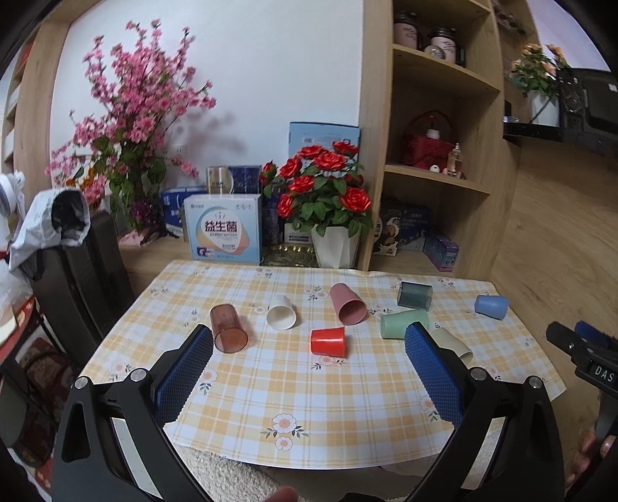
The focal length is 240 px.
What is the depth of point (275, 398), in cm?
36.5
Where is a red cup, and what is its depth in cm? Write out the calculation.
Position in the image: (327, 342)
Opposite edges: (310, 342), (345, 342)
Size in the image = 345 - 310 = 35 px
Real size ≈ 6.7 cm
Depth = focal length · real size / size in the image = 240 · 6.7 / 35 = 45.9 cm
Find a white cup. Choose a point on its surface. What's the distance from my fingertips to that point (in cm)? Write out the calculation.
Where the fingertips would meet: at (307, 318), depth ≈ 13.1 cm
White cup: at (282, 316), depth ≈ 52.7 cm
Forward = object depth - fingertip depth = 52.7 - 13.1 = 39.6 cm
Right of the fingertips ≈ -5.8 cm
Down from the fingertips ≈ 10.1 cm
Total distance = √(forward² + right² + down²) = √(39.6² + (-5.8)² + 10.1²) = 41.3 cm
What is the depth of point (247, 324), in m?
0.53
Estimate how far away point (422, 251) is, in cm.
102.6
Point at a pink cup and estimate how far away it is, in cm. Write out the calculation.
Position in the image: (348, 312)
Opposite edges: (337, 284), (358, 323)
Size in the image = √((358 - 337)² + (323 - 284)²) = 44 px
Real size ≈ 11.3 cm
Depth = focal length · real size / size in the image = 240 · 11.3 / 44 = 61.6 cm
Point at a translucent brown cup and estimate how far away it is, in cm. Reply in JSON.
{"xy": [230, 337], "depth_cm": 43.0}
